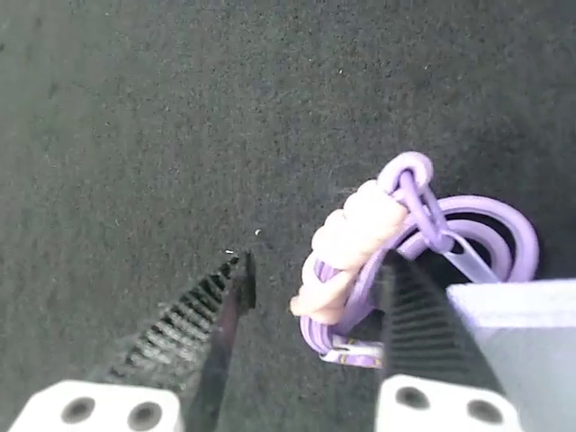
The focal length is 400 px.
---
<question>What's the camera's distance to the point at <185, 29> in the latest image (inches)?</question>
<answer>9.4 inches</answer>
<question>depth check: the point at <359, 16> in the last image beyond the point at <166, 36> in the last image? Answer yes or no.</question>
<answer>no</answer>
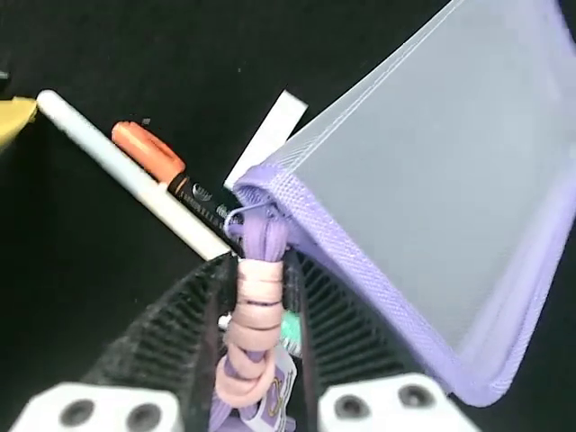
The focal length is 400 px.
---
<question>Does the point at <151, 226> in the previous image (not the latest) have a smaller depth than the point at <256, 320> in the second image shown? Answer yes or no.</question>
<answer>no</answer>
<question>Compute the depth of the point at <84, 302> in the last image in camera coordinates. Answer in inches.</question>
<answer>8.8 inches</answer>
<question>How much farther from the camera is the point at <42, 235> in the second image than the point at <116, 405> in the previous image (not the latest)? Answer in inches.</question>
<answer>6.0 inches</answer>
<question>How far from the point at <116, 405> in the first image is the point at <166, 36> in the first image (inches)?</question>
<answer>9.0 inches</answer>
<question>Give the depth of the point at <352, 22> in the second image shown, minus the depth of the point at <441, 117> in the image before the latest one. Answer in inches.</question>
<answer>3.3 inches</answer>
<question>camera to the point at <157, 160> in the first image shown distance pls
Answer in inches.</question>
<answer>9.3 inches</answer>
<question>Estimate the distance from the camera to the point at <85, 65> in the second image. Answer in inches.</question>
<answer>9.3 inches</answer>
